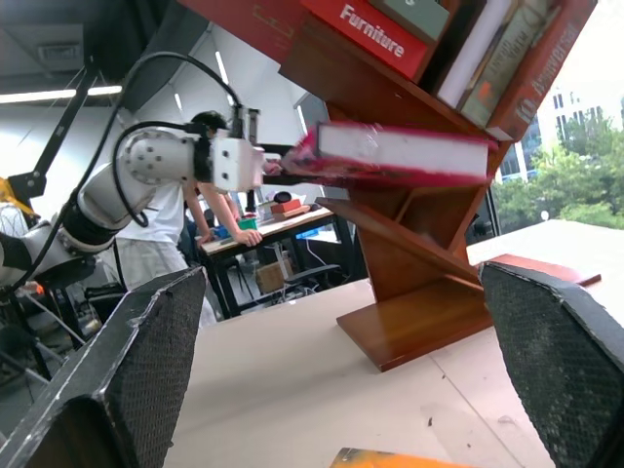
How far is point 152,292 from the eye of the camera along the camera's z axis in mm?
77

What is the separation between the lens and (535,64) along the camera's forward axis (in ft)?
1.178

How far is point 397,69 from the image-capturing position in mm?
362

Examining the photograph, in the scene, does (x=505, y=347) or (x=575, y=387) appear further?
(x=505, y=347)

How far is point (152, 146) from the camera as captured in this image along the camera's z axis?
381 millimetres

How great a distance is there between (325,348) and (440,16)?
15.13 inches

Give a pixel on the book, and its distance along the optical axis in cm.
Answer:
(400, 150), 30.9 cm

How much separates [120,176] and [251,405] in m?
0.278

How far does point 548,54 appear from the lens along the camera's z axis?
0.359 metres

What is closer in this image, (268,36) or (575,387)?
(575,387)

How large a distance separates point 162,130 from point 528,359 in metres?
0.392

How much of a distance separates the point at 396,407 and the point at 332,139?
23.8cm

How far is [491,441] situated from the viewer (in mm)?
270

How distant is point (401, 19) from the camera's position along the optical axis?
33.8 centimetres

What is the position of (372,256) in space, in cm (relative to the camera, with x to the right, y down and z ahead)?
(9.3, 3.2, 54.7)

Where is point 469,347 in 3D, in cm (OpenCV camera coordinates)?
(16.5, 11.6, 39.0)

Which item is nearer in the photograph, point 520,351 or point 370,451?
point 520,351

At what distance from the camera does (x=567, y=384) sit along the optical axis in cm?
6.7

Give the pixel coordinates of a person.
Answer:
(228, 215)
